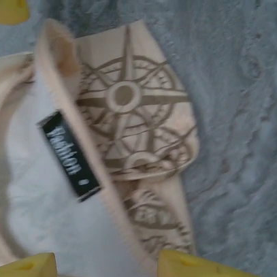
[request] How long is it, the small dark label near (71,155) (cm)? Digits only.
[reply] 5.0
[request] Can you see whether the small dark label near (71,155) or the brown compass rose near (125,95) is farther from the camera?
[reply] brown compass rose
[request] How far should the jaws open to grab the small dark label near (71,155) (cm)? Digits only.
[reply] 1.4
